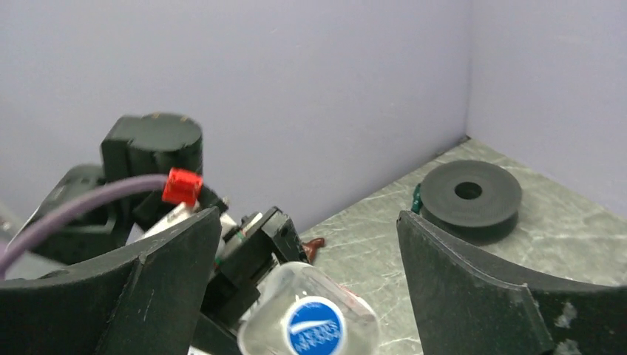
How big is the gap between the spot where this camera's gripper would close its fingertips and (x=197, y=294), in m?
0.056

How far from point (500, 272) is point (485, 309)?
0.011 metres

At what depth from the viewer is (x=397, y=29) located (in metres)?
0.674

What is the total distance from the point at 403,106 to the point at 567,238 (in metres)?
0.435

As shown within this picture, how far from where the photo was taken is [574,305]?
4.5cm

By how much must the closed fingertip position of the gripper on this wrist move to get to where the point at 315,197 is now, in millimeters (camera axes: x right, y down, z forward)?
(-4, 33, 649)

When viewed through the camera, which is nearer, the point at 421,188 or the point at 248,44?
the point at 248,44

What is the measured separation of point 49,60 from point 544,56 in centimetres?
85.8

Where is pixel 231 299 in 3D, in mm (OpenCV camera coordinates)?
(-68, 96, 248)

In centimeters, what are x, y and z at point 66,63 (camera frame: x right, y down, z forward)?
(-37.5, -16.7, 47.0)

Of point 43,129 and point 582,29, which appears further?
point 582,29

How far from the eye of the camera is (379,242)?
28.45 inches

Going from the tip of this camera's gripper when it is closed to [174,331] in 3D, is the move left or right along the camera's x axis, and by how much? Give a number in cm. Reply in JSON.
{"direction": "left", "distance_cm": 4.2}

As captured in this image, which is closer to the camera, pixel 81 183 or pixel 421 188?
pixel 81 183

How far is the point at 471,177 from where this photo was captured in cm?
70.6

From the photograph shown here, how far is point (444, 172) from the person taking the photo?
73.6cm

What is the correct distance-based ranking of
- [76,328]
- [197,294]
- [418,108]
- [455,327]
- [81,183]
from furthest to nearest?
[418,108] → [81,183] → [197,294] → [455,327] → [76,328]

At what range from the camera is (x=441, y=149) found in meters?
0.914

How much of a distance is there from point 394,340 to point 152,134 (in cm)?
52.1

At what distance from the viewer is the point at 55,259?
0.257 meters

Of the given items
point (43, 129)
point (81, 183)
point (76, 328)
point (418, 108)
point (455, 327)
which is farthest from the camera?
point (418, 108)

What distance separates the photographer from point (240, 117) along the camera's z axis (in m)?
0.621

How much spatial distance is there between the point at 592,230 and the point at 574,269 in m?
0.106

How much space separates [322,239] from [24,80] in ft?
1.957

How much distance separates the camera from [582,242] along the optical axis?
601 mm

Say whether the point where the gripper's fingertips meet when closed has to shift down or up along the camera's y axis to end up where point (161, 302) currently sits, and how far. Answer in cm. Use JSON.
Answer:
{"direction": "down", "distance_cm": 1.9}

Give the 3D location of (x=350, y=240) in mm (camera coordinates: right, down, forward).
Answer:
(73, 150, 746)
